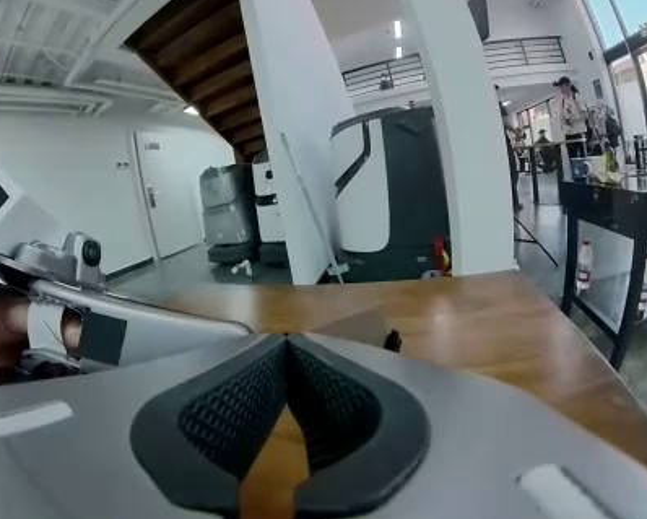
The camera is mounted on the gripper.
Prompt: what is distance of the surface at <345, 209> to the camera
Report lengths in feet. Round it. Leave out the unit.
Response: 5

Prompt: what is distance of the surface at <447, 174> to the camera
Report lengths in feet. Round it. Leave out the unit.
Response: 3

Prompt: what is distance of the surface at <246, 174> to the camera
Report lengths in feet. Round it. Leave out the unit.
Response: 7

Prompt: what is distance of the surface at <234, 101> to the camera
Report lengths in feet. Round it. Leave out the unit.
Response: 7

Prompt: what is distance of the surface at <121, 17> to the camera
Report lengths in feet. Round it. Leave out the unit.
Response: 3

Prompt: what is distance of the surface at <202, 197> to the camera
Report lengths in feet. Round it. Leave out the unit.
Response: 7

